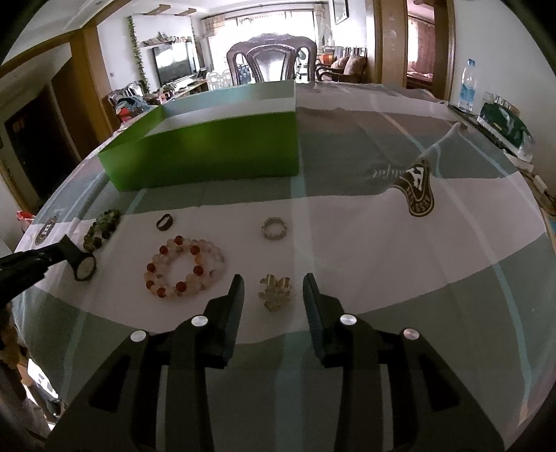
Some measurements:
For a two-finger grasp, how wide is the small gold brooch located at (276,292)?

1.9 cm.

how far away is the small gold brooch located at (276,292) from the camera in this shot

13.8 cm.

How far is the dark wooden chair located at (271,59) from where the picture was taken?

81.5 cm.

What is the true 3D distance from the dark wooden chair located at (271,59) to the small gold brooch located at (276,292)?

109.3 cm.

